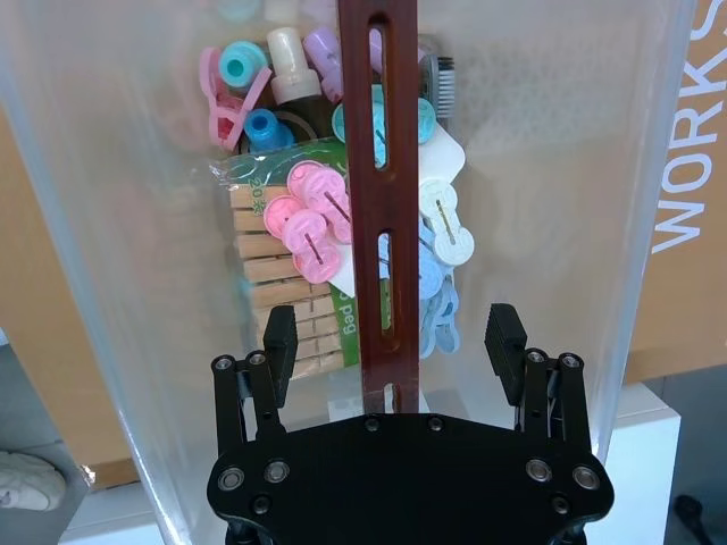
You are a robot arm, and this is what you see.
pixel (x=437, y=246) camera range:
26.4 cm
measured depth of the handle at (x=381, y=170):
12.1 cm
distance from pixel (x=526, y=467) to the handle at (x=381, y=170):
8.5 cm
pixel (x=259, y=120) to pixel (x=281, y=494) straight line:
19.3 cm
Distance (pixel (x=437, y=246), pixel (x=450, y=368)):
13.0 cm
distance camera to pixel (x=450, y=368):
35.3 cm
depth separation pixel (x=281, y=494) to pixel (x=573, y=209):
20.4 cm
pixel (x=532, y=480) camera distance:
10.7 cm
